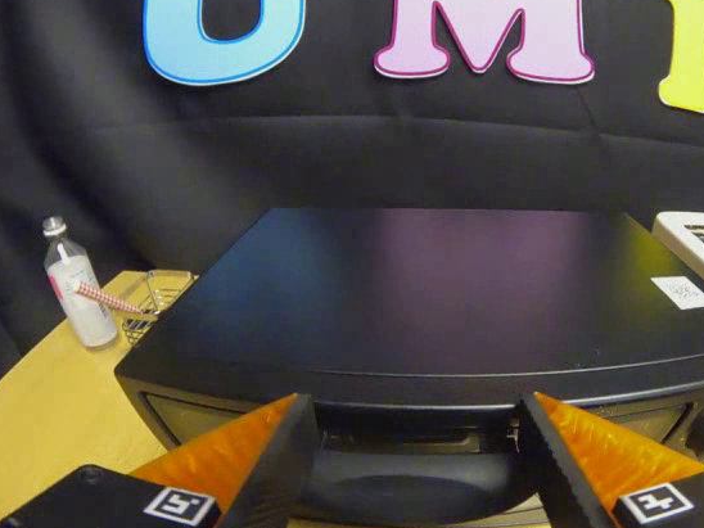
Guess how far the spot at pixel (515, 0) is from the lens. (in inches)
~19.3 in
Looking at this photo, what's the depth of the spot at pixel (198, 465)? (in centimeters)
~9.7 cm
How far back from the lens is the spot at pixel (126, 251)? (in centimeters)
~71.4 cm
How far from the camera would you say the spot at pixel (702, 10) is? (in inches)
~17.0 in
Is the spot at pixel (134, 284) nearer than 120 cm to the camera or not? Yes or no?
yes
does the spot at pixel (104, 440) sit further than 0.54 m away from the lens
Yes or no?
no
